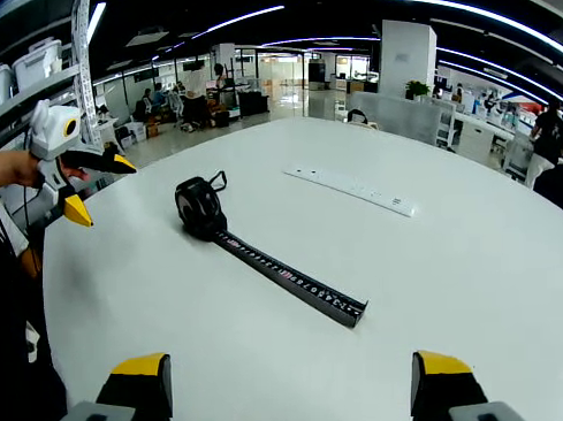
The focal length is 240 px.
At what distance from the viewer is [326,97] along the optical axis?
18.042ft

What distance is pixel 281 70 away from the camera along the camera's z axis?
5573 millimetres

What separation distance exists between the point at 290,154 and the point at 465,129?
2.739 meters

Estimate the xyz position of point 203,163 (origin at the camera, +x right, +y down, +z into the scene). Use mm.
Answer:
(-218, -134, 651)

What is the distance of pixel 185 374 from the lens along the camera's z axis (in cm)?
18.4

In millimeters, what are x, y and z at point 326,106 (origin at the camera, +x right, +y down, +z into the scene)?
(963, -2348, 5028)

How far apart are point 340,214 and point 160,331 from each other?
32.3cm

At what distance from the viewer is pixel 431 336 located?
0.201 metres

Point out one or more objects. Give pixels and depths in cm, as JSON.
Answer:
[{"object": "blade", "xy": [289, 281], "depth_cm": 27.2}]

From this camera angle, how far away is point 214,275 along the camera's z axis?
0.299 m

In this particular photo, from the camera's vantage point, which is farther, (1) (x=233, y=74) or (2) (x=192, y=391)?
(1) (x=233, y=74)

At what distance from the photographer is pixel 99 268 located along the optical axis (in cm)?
31.5

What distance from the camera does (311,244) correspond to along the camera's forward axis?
1.124 feet

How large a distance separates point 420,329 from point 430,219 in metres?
0.242

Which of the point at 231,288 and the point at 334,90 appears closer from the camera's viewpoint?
the point at 231,288

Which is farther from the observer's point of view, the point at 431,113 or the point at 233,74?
the point at 233,74

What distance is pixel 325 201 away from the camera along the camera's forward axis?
0.443m

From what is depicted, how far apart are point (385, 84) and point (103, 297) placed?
582.6 cm
